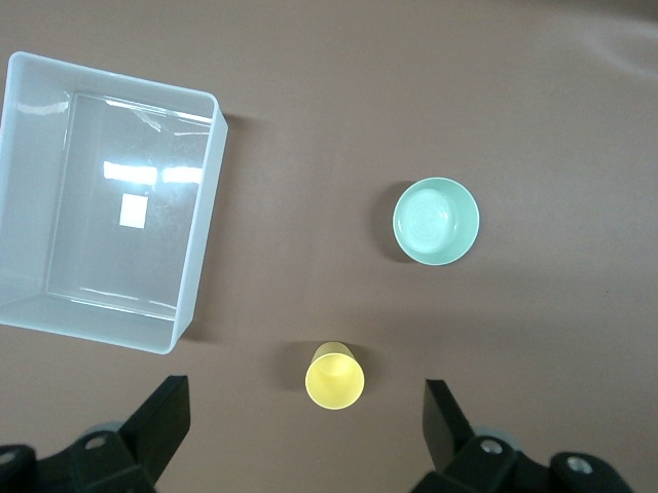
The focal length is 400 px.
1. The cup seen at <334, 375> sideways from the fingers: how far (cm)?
1.3 centimetres right, roughly.
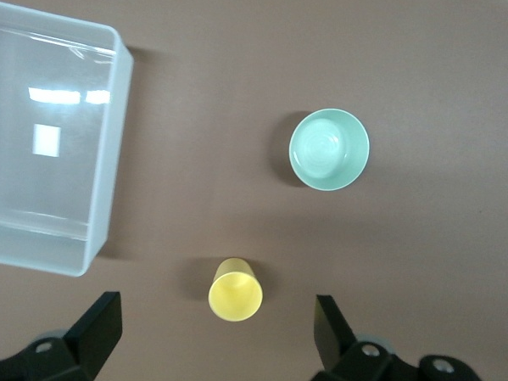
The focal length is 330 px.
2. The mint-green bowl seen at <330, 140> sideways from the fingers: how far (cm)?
15.5 centimetres right, roughly.
